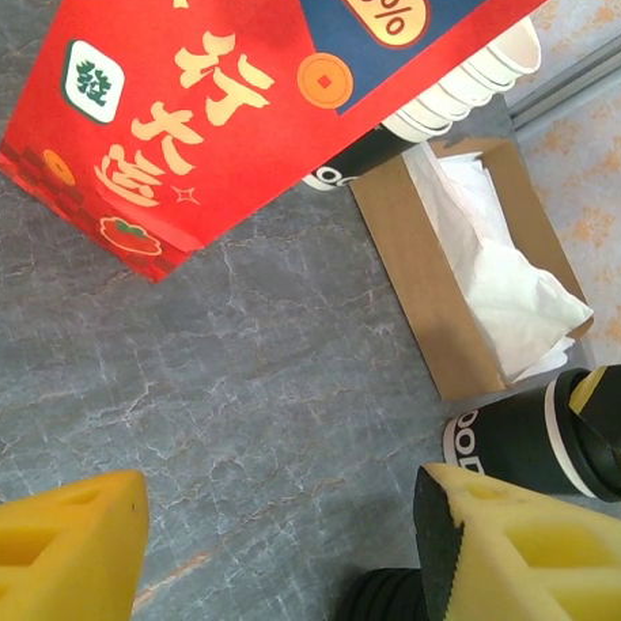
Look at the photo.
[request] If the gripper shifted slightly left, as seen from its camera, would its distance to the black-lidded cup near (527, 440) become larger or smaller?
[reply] larger
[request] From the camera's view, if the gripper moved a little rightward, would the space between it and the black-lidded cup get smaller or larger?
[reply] smaller
